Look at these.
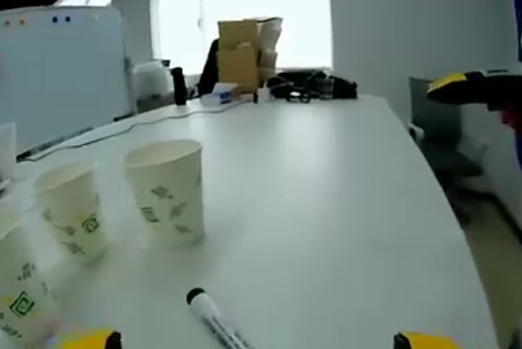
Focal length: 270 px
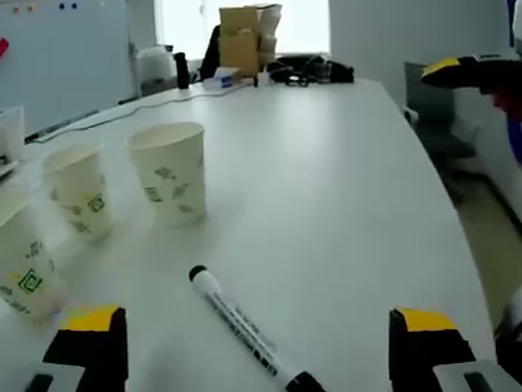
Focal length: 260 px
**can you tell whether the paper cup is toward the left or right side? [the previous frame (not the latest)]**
left

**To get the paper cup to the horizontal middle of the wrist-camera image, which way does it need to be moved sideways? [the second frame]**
right

